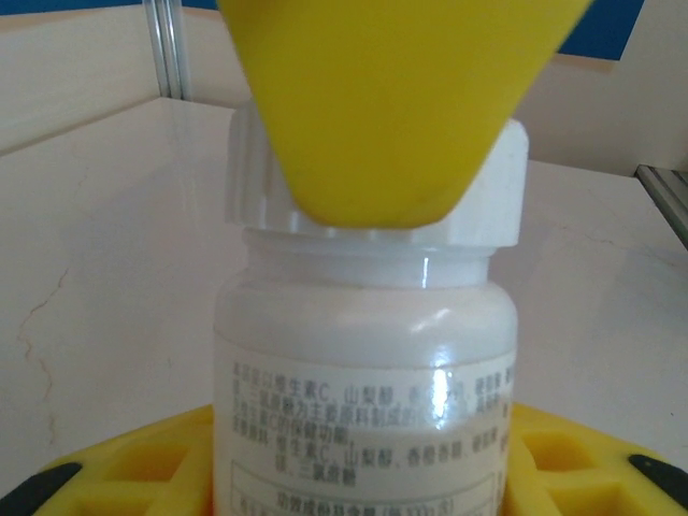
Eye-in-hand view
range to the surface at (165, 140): 52.5 cm
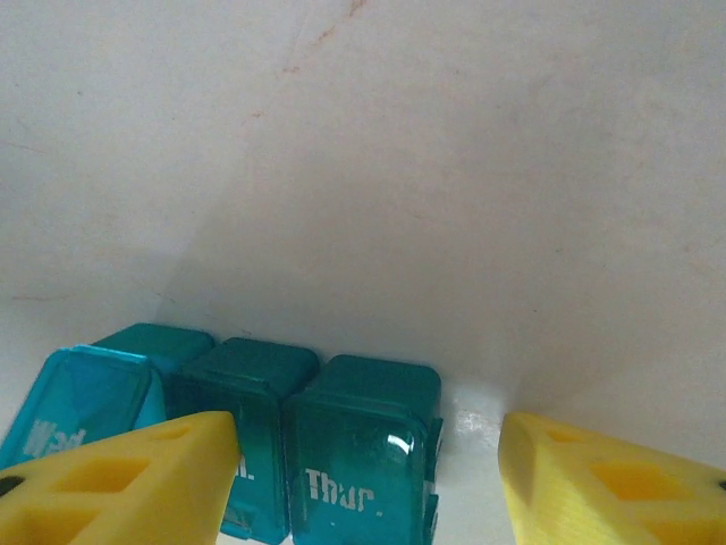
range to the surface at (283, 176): 9.6 cm
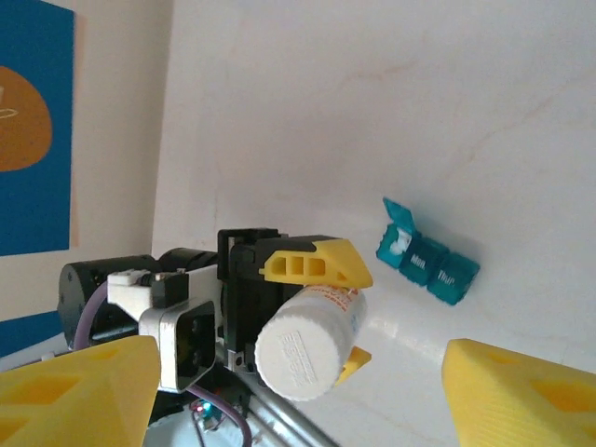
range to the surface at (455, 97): 31.7 cm
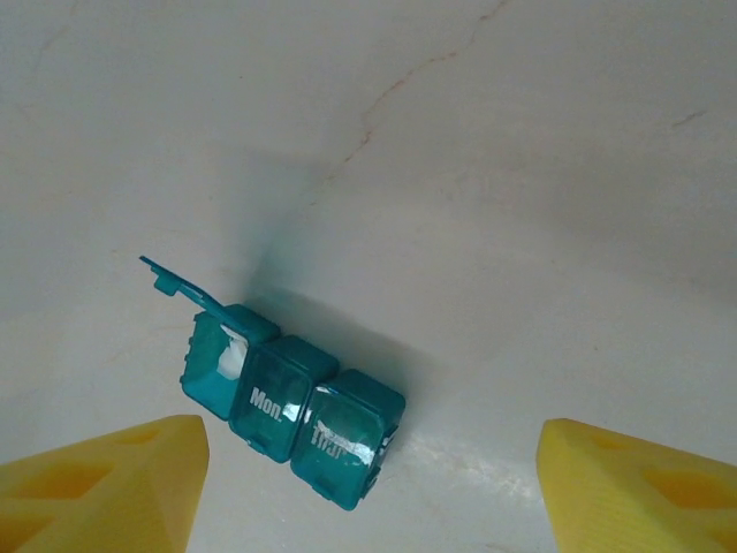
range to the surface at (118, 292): 22.3 cm
